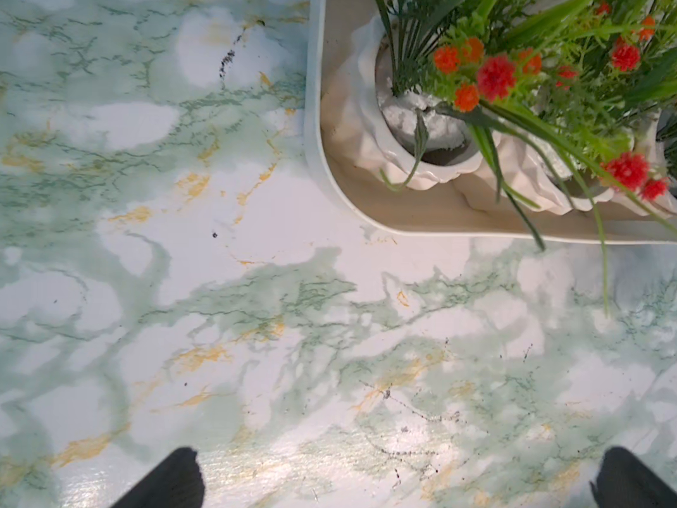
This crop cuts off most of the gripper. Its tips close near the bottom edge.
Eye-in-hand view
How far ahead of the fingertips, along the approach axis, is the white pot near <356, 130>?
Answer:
14.4 centimeters
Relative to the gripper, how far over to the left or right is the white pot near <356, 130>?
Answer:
left 1.7 centimeters
